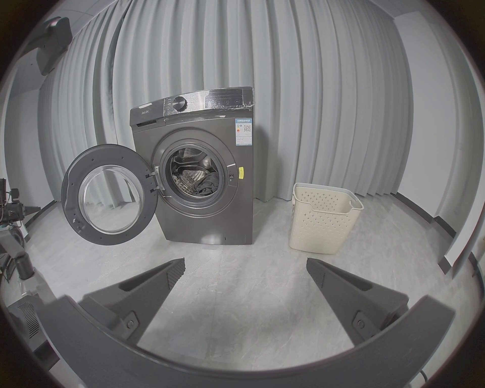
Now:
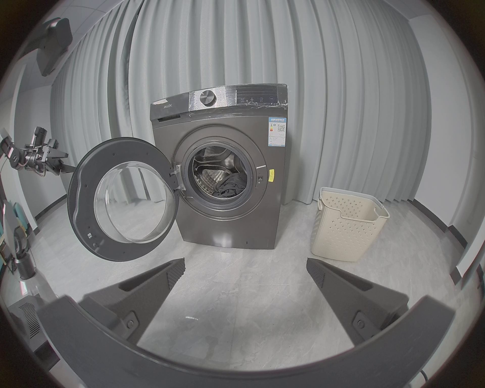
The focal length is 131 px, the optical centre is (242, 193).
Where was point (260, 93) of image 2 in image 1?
[227, 96]
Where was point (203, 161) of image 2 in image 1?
[182, 162]
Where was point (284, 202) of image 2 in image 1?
[264, 200]
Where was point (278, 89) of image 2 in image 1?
[243, 92]
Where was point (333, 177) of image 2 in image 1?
[312, 173]
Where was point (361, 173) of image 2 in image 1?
[339, 169]
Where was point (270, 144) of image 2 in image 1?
[237, 143]
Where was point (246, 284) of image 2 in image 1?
[225, 277]
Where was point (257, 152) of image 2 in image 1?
[226, 152]
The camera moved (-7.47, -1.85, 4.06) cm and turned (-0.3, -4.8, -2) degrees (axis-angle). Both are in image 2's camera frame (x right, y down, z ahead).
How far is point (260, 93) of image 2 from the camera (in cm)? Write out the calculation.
Same point in image 1: (227, 96)
Lens distortion: too large to triangulate
Depth: about 40.0 cm
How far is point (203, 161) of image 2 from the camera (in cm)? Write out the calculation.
Same point in image 1: (182, 162)
Lens distortion: small
Corrected for the turn = (182, 162) rotated by (0.3, 4.8, 2) degrees = (196, 160)
Shift in x = 196 - 203 = -7 px, too small to triangulate
Depth: about 84.8 cm
